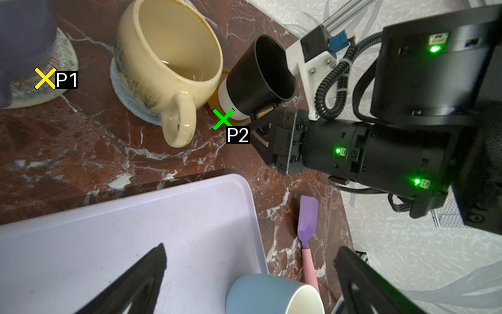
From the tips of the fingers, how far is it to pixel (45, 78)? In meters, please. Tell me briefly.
Around 0.232 m, I'd say.
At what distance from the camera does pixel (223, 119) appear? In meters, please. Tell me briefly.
0.289 m.
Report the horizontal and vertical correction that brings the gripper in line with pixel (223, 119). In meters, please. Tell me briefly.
Translate 0.040 m to the left and 0.008 m up.
